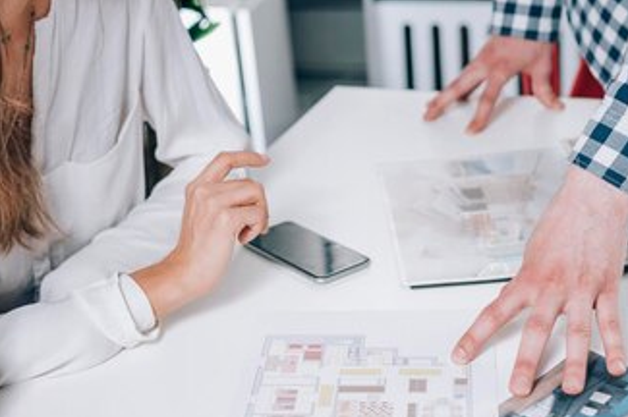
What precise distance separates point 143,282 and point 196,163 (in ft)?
1.08

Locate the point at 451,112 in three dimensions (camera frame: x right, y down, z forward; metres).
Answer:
(0.18, -0.12, 1.60)

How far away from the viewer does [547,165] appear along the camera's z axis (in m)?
1.41

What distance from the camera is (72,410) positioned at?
1046 mm

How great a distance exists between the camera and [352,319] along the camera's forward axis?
1.13 metres

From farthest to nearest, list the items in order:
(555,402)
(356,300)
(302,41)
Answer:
(302,41) → (356,300) → (555,402)

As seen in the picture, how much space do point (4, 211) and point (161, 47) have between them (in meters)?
0.33

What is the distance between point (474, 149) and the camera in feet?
4.86

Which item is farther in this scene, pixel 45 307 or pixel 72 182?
pixel 72 182

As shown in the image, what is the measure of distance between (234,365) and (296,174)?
427 mm

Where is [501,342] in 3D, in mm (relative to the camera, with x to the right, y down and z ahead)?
(165, 118, 1091)

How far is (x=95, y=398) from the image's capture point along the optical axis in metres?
1.06

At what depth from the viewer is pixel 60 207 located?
136cm

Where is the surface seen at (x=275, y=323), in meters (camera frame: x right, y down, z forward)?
(-0.04, 0.11, 1.13)

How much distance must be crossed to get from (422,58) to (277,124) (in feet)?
1.47

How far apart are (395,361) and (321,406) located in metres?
0.09

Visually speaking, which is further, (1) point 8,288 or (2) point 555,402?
(1) point 8,288

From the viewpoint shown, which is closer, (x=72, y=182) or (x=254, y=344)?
(x=254, y=344)

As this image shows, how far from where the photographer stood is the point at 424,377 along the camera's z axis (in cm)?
103

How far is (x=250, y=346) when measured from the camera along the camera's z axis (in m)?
1.10

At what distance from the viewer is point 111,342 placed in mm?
1111

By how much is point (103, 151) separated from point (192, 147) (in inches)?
4.5

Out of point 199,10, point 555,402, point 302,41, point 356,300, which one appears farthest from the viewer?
point 302,41
